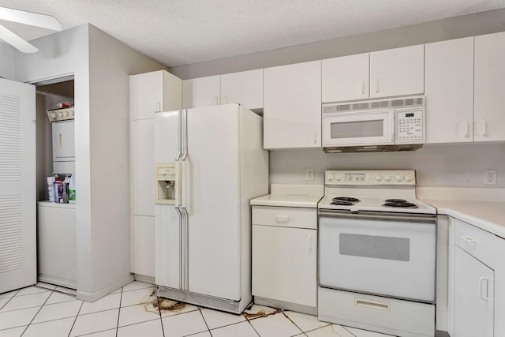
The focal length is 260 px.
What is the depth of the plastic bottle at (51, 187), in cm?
263.9
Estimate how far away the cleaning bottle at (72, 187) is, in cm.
253.5
